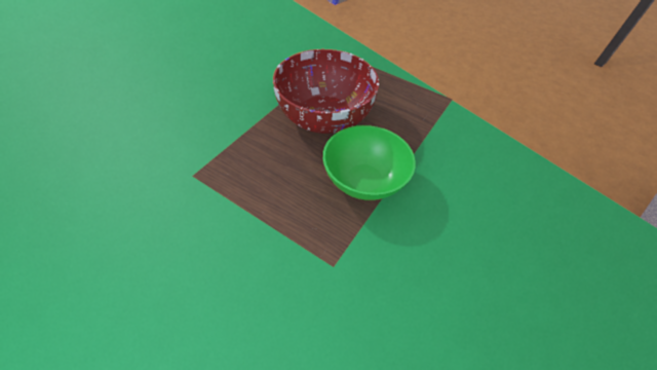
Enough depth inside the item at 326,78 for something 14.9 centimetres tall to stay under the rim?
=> no
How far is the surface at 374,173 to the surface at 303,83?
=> 24.2 centimetres
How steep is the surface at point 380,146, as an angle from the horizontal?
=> 57 degrees
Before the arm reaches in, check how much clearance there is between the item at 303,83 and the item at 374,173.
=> 1.0 centimetres
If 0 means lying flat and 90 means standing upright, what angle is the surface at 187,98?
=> 0 degrees
